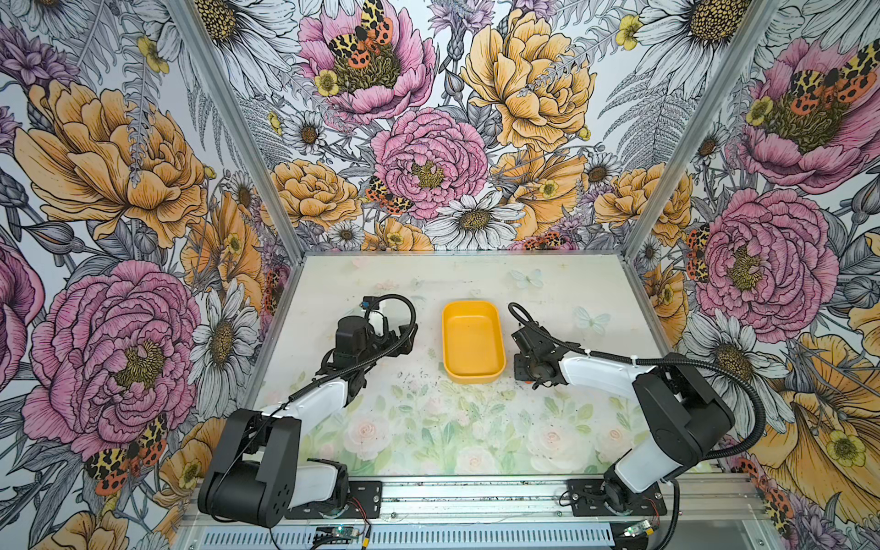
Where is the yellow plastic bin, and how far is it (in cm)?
(473, 348), 99.6 cm
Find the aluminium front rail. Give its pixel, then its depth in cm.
(453, 499), 76.9 cm
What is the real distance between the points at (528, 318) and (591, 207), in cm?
51.4
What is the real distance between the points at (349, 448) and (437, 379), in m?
0.269
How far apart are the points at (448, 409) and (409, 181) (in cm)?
66.8
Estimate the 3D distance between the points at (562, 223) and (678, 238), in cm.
33.9
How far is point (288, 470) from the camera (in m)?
0.448
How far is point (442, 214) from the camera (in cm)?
115.7
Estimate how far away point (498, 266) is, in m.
1.228
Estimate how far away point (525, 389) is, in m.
0.922
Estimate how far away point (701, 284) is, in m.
0.934
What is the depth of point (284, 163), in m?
1.010
